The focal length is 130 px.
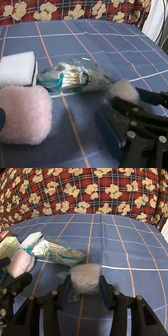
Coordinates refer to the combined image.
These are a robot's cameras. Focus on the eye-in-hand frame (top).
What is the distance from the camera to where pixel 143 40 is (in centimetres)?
41.4

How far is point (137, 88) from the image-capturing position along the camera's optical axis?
19.4 centimetres

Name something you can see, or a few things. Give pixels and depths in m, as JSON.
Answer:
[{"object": "blue checked sheet", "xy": [94, 50], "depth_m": 0.279}, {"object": "white sponge", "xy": [17, 69], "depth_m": 0.142}]

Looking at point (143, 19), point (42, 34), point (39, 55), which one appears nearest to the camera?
point (39, 55)

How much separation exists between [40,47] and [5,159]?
0.722 ft

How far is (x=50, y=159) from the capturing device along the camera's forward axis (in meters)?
0.115

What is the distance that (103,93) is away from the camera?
0.201 m

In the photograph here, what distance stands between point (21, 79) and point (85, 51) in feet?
0.554

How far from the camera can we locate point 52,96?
0.561 feet

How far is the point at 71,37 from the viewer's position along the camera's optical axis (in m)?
0.304

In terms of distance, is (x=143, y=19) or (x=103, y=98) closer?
(x=103, y=98)

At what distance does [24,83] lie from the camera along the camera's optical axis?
0.451 feet

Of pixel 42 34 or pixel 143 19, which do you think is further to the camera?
pixel 143 19

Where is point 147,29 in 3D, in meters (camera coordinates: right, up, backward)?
(0.401, 0.297, -0.621)

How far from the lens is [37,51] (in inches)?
9.19

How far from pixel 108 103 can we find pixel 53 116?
81mm

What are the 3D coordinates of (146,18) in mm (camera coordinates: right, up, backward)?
(334, 302, -506)

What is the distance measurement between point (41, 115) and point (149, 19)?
73.5 centimetres
